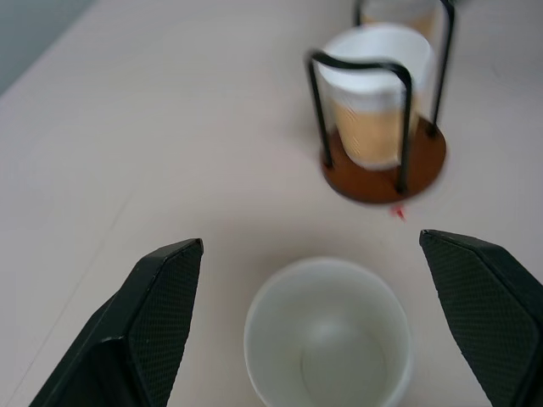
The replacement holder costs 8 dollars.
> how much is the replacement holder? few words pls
8 dollars
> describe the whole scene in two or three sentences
A white cup, open side up, sits between two dark gripper fingers on a pale surface. Behind it is a holder with a round brown base and black uprights, with a white and tan cup in it. The background is a bit blurry.
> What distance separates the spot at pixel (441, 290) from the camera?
Around 3.7 inches
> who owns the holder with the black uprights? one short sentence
The photo can't tell me who owns it.
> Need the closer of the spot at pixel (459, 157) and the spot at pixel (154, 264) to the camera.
The spot at pixel (154, 264)
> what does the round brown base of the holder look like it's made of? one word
Wood
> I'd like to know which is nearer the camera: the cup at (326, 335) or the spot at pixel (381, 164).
The cup at (326, 335)
